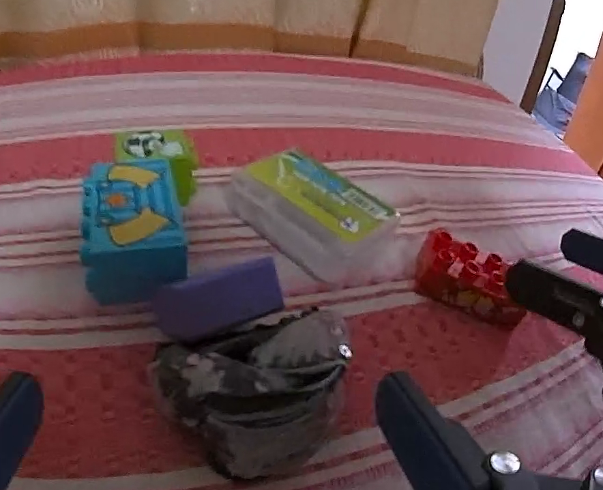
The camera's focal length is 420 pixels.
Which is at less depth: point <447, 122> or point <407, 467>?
point <407, 467>
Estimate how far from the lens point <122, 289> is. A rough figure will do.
16 cm
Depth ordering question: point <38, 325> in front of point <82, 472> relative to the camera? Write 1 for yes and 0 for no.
0
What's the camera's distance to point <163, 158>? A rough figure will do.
19 cm
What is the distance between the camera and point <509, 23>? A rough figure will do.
62 cm
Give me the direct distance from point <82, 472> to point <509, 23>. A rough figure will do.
84 cm
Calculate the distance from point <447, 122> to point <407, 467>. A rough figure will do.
38 cm
